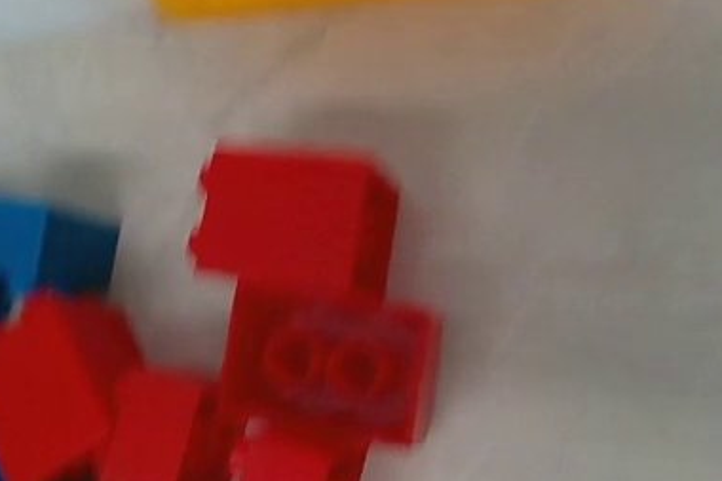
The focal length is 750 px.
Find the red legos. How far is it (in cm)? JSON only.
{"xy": [318, 215], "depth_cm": 16.7}
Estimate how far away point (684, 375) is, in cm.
17.1
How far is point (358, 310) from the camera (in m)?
0.173
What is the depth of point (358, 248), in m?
0.167
